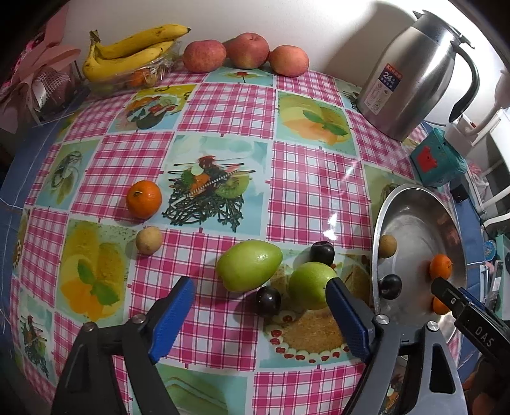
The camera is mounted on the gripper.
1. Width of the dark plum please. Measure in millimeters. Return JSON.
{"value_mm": 21}
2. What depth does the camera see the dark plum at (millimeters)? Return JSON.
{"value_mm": 144}
